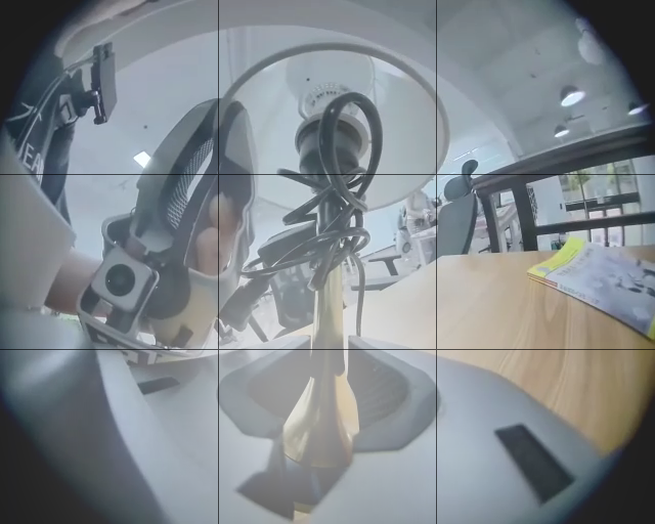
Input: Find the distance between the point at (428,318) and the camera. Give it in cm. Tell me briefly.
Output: Looks like 23.8 cm.
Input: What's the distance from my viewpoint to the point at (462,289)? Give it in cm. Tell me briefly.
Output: Looks like 26.9 cm.
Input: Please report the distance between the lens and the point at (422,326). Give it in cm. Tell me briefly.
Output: That's 22.7 cm.
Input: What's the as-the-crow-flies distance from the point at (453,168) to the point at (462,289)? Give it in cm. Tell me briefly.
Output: Straight line: 574.7 cm.
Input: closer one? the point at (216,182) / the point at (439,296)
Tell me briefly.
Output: The point at (216,182) is in front.
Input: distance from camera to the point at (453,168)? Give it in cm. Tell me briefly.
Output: The depth is 360.6 cm.
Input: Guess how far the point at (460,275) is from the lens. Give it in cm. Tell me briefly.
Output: 33.2 cm from the camera.
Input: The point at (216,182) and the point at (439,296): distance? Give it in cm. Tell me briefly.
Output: My estimate is 39.6 cm.
